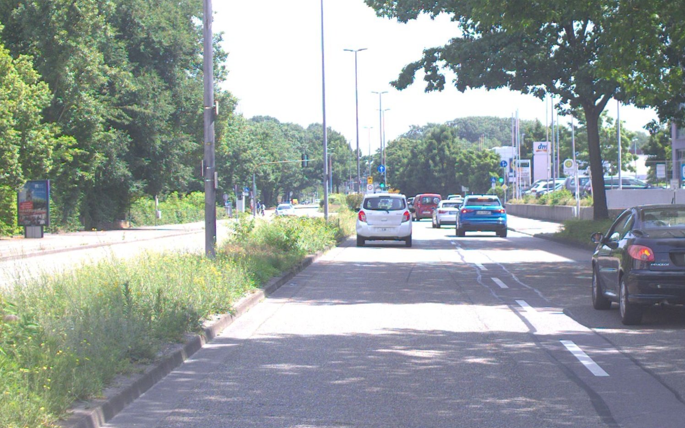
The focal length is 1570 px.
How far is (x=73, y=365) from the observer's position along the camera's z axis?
11.1 m

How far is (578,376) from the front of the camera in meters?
13.7

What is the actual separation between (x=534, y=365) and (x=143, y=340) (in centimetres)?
393

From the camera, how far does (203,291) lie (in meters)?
18.2

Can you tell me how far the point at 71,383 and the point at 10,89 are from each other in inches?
1710

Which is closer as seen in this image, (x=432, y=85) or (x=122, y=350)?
(x=122, y=350)

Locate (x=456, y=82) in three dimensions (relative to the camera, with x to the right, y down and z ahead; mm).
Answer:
(3608, -4131, 49486)

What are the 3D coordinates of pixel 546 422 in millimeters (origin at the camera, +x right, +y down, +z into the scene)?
(1438, 1459, 11039)

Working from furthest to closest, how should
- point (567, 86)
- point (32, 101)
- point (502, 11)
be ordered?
point (32, 101) → point (567, 86) → point (502, 11)

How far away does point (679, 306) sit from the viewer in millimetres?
16601

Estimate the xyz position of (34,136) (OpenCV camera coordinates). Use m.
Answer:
(-11.94, -2.98, 61.04)

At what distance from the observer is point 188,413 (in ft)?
37.0

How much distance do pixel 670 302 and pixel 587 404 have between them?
5129 mm

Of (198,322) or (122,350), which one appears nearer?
(122,350)

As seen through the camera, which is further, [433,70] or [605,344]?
[433,70]

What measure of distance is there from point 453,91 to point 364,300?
2675 cm

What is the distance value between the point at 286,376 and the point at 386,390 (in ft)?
3.81

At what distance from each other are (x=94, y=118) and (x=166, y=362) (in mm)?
60681

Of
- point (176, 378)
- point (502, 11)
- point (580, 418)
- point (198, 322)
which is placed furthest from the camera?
point (502, 11)

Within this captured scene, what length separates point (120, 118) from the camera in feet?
248

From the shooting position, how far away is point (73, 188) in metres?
73.1

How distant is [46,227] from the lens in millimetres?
64698

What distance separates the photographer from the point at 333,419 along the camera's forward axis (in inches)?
434
